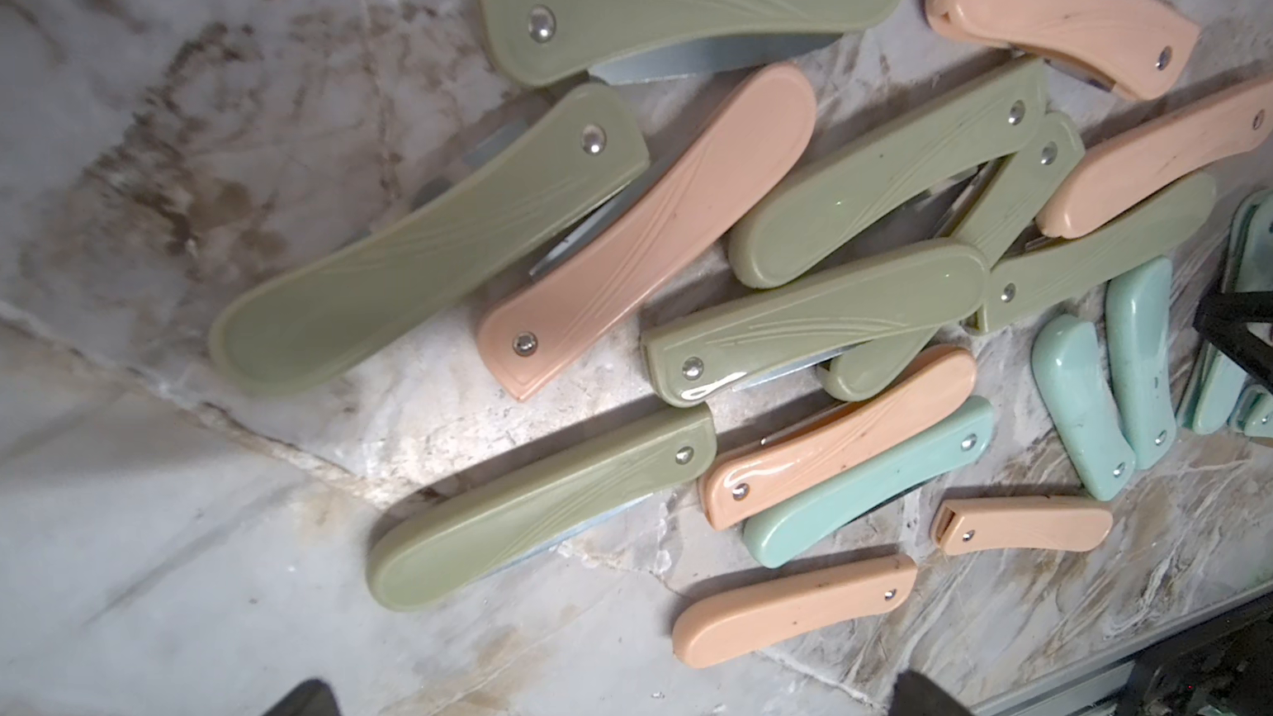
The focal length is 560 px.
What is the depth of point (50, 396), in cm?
11.1
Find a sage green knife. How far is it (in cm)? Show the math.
Location: (311, 322)
Opposite edges: (225, 375), (634, 122)
Size in the image = sqrt((634 - 225)^2 + (375 - 122)^2) = 481 px
Actual size: about 9.8 cm
Distance = focal length * actual size / size in the image = 560 * 9.8 / 481 = 11.4 cm
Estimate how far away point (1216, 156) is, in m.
0.19
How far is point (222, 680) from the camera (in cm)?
14.4
